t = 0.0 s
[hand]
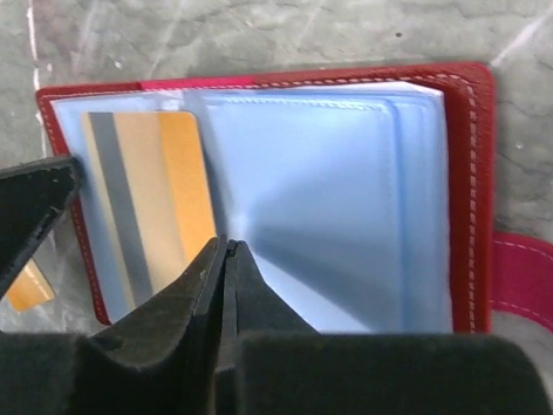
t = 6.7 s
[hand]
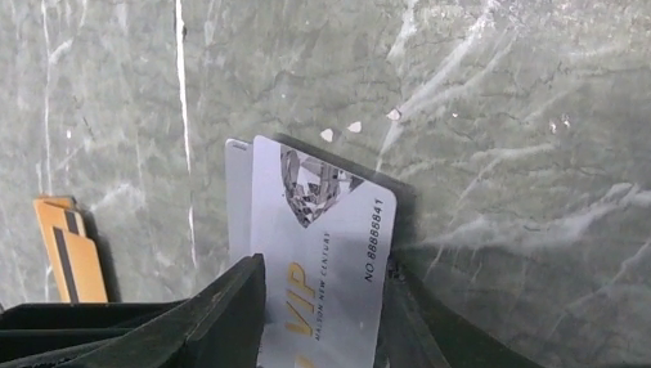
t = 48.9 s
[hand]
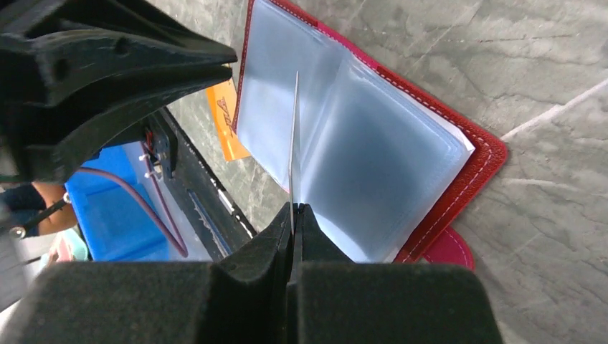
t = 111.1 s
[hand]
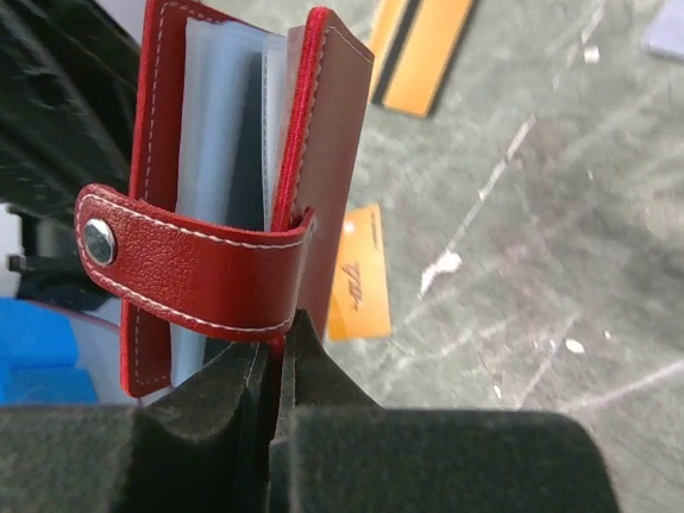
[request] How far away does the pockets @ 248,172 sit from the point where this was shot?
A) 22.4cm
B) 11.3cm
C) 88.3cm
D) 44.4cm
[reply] B) 11.3cm
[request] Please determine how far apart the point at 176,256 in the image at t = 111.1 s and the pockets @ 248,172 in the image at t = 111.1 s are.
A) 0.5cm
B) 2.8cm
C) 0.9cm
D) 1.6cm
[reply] B) 2.8cm
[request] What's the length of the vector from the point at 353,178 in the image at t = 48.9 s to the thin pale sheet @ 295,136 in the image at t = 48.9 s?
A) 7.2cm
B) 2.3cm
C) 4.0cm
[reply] C) 4.0cm
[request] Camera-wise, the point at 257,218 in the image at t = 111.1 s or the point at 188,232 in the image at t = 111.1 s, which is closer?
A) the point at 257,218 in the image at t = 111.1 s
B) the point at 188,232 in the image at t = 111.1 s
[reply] B) the point at 188,232 in the image at t = 111.1 s
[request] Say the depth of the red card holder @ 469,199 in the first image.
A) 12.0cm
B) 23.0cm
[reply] A) 12.0cm
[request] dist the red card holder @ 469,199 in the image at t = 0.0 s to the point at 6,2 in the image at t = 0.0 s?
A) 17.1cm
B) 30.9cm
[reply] A) 17.1cm
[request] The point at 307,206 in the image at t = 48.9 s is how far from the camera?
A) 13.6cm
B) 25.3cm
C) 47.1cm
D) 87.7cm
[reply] A) 13.6cm
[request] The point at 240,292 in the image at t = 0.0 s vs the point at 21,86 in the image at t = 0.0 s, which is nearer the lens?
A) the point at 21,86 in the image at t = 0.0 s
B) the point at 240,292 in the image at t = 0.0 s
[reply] B) the point at 240,292 in the image at t = 0.0 s
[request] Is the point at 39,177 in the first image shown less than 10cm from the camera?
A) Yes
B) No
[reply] B) No
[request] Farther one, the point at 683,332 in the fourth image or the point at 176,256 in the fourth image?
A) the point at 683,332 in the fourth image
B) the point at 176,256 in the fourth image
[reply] A) the point at 683,332 in the fourth image
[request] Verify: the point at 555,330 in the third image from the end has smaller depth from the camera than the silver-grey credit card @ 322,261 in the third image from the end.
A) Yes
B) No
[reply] A) Yes
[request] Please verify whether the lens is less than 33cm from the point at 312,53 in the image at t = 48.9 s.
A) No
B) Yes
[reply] B) Yes
